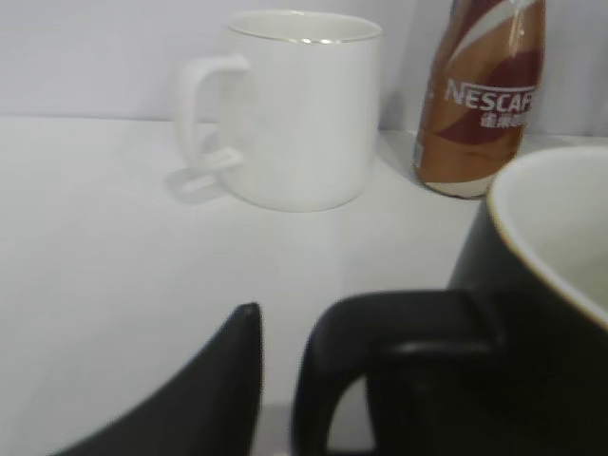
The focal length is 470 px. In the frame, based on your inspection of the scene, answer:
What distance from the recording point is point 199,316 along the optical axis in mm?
175

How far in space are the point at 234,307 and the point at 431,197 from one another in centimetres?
14.0

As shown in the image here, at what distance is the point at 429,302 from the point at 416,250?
0.139 metres

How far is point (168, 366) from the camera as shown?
0.155 meters

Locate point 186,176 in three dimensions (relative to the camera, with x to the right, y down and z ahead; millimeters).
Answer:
(-69, -21, 273)

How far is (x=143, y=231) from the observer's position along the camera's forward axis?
8.76 inches

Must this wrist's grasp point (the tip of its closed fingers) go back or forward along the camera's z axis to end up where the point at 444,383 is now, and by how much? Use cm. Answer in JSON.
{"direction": "back", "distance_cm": 4.0}

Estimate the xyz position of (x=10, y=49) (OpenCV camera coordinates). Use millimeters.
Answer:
(-200, -111, 322)

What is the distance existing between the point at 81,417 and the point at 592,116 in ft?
1.285

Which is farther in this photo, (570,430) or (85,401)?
(85,401)

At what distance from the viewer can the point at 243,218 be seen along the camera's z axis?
23.6 cm

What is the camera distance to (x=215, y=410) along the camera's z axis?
2.84 inches

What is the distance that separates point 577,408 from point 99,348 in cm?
14.5

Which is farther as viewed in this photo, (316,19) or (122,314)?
(316,19)

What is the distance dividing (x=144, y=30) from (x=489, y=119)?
0.757 feet

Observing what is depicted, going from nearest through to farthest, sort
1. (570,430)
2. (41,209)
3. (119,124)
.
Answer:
1. (570,430)
2. (41,209)
3. (119,124)

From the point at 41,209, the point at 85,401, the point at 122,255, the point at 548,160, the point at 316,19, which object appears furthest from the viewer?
the point at 316,19

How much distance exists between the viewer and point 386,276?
20.2 cm

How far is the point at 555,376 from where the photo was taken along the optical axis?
0.228 ft

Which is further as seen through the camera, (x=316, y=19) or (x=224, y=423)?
(x=316, y=19)

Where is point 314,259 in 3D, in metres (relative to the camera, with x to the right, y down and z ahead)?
(0.005, 0.022, 0.210)

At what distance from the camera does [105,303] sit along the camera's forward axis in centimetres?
17.9

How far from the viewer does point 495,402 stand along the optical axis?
0.075m

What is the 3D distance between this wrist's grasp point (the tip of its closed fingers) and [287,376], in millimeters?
40

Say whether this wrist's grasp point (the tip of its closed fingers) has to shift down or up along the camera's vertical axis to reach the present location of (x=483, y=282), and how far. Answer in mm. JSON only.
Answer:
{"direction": "up", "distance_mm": 22}

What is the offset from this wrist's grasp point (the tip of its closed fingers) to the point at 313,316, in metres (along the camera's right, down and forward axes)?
(0.001, 0.005, 0.059)

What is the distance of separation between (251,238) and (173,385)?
14.2 cm
